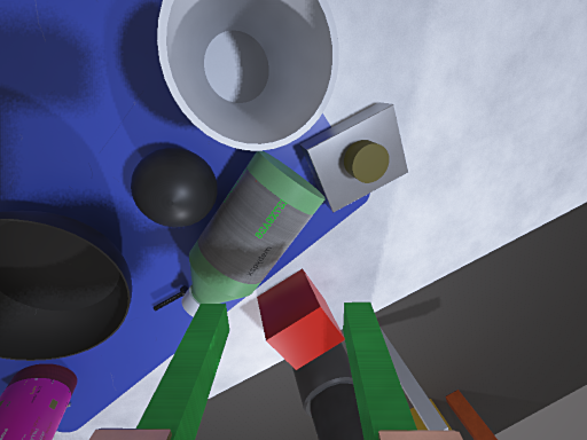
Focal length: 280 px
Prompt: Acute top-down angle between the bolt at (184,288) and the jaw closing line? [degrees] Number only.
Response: 23

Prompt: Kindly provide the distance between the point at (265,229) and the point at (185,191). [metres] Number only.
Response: 0.058

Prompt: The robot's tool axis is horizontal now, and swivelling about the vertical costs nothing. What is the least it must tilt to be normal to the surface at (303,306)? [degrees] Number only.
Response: 0

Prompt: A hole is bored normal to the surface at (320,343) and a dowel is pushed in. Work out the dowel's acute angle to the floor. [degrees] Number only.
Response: 90

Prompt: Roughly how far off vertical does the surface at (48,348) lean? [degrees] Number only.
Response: 8

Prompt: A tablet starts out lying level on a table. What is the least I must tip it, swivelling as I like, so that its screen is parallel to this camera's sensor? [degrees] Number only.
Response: 30

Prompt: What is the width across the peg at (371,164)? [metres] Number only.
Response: 0.032

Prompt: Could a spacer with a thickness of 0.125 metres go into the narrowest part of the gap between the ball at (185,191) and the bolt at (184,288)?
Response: no

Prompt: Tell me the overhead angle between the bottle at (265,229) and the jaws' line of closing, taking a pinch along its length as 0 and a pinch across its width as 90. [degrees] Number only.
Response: 51

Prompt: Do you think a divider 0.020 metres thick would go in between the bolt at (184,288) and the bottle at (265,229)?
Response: no

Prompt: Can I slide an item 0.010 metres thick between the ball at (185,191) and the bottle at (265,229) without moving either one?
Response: no

